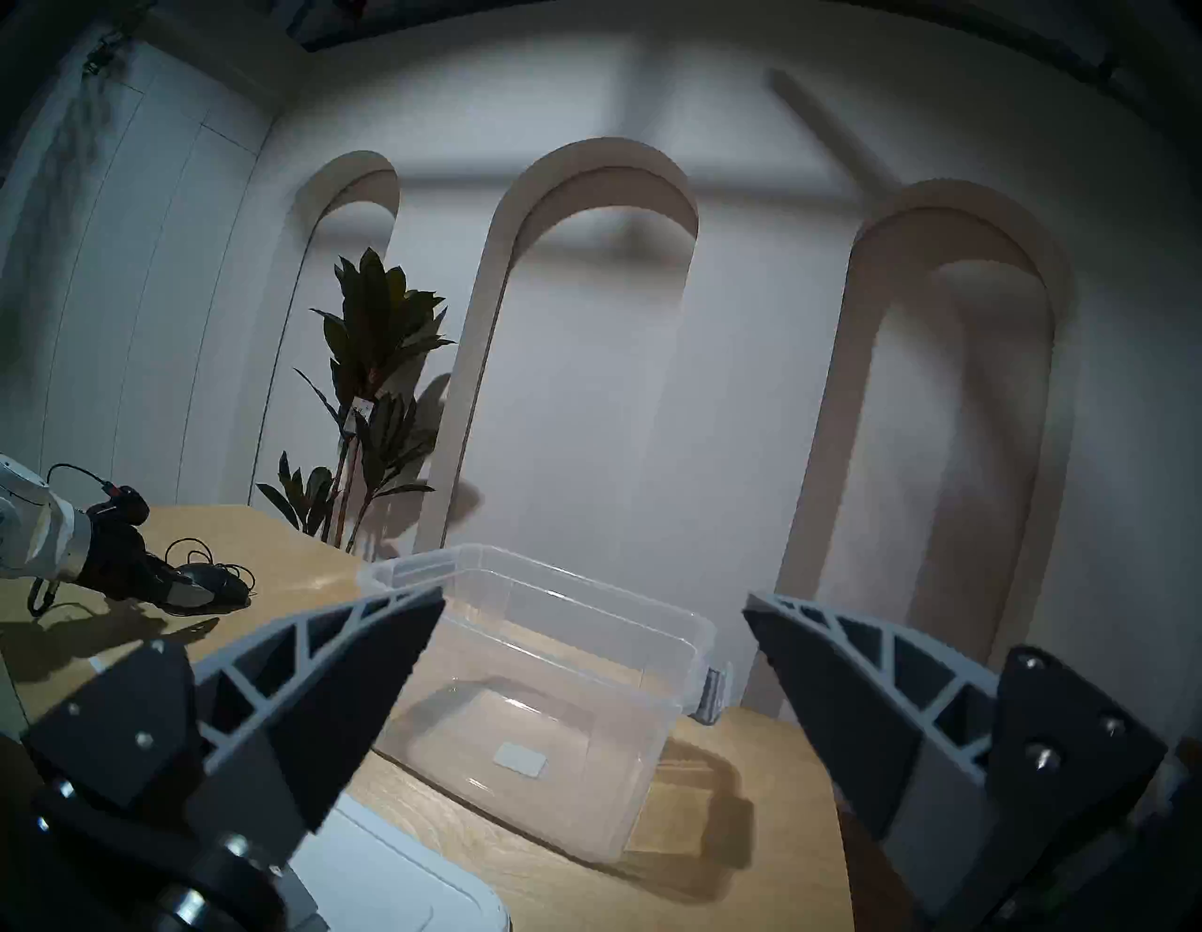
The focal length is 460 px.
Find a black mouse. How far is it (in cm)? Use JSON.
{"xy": [231, 594], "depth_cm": 51.6}
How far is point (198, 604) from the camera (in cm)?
47.2
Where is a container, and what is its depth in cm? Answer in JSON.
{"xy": [552, 681], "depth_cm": 29.2}
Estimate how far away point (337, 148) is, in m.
2.027
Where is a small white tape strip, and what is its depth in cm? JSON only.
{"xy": [519, 758], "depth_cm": 31.2}
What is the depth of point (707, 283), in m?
1.464
